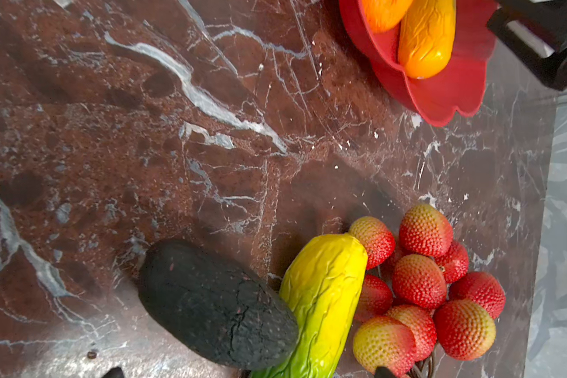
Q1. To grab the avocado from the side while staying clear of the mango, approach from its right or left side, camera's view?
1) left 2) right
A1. 1

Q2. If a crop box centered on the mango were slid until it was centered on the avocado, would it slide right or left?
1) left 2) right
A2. 1

